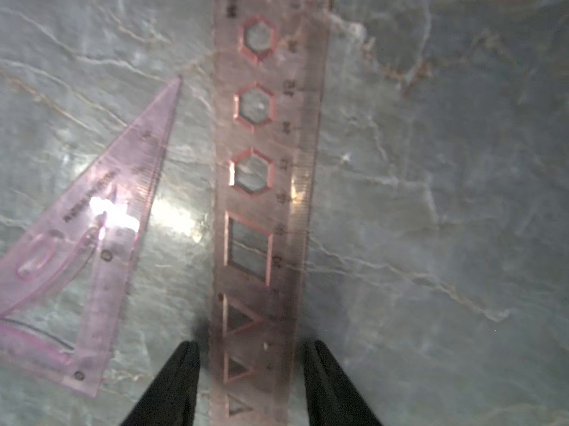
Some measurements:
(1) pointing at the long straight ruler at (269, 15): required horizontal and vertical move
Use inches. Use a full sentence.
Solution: The gripper is lined up with the long straight ruler once it moves 0.2 in to the right and 3.9 in up.
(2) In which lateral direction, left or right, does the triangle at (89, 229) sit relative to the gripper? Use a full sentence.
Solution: In this image, the triangle at (89, 229) sits on the gripper's left.
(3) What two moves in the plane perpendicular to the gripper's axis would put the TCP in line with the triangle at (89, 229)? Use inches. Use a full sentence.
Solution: It's 2.2 in to the left and 1.6 in up in the gripper's frame.
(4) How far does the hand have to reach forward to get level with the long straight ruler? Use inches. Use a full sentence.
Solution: The forward offset of the long straight ruler from the gripper's fingertips along the gripper's pointing direction is 1.0 in.
